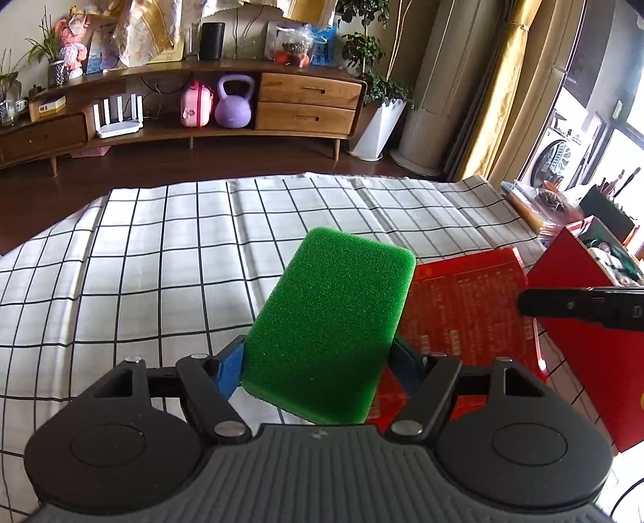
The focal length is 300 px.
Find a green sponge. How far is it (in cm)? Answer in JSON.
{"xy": [330, 322], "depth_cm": 14.1}
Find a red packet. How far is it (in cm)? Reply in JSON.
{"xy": [463, 306], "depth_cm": 18.2}
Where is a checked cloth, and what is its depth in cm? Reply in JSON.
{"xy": [161, 262], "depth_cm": 25.2}
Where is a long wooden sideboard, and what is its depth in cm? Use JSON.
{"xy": [306, 101], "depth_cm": 128.9}
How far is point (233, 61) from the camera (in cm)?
120.5
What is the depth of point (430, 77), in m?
1.360
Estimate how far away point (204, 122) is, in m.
1.229
